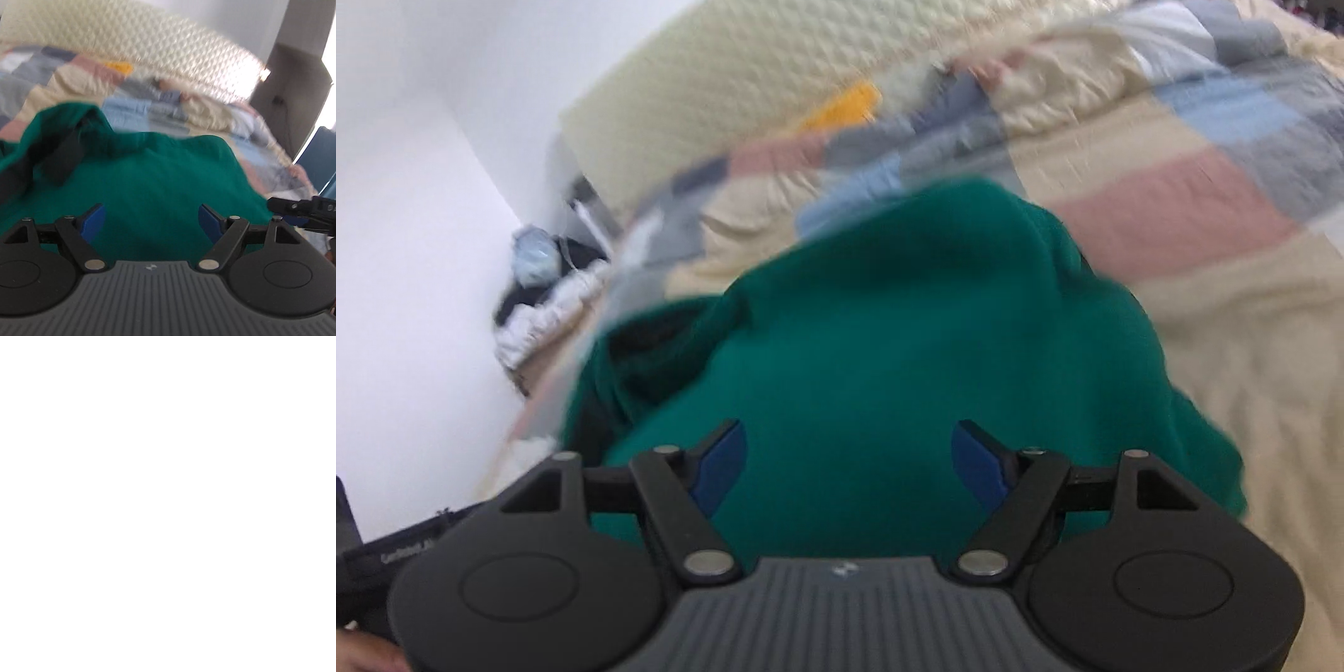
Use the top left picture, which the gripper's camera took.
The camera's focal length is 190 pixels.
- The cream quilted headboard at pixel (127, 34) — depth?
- 88.7 cm
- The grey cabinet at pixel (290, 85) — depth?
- 135.7 cm
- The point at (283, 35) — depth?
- 108.2 cm
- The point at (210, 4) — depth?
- 90.7 cm
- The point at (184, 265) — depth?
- 6.2 cm
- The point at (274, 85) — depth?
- 141.9 cm
